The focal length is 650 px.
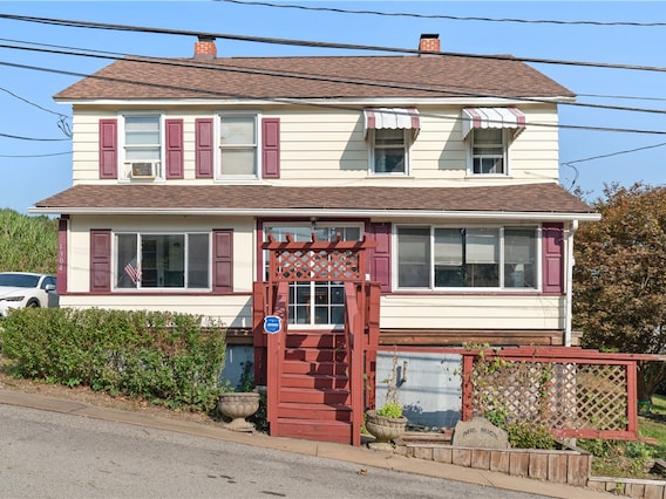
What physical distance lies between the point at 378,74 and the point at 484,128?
3.27m

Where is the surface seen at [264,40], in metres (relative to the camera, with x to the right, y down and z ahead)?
(-1.00, -3.05, 9.51)

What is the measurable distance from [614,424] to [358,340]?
3928mm

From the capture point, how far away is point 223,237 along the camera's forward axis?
1320 cm

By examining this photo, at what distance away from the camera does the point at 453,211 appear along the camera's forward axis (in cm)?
1265

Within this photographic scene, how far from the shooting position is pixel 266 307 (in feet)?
37.6

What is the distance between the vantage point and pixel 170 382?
1021 cm

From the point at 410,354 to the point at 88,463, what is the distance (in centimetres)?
595

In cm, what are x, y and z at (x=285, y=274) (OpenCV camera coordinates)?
(-82, 43, 1123)

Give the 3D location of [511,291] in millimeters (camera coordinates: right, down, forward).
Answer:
(3598, 838, 13245)

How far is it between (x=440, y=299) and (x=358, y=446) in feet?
15.9

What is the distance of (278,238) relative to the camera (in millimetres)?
13463

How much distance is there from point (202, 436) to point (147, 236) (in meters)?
5.66

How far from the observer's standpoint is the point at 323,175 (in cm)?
1420

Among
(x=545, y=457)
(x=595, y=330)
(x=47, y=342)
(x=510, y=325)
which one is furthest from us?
(x=595, y=330)

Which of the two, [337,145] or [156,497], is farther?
[337,145]

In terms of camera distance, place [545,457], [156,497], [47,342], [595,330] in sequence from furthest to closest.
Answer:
[595,330]
[47,342]
[545,457]
[156,497]

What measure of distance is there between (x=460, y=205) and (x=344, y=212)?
230 cm

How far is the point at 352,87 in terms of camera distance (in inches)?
578

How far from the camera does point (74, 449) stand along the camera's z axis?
7620mm

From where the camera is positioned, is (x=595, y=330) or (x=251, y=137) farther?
(x=595, y=330)

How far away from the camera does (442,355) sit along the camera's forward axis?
451 inches

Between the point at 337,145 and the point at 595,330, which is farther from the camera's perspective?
the point at 595,330
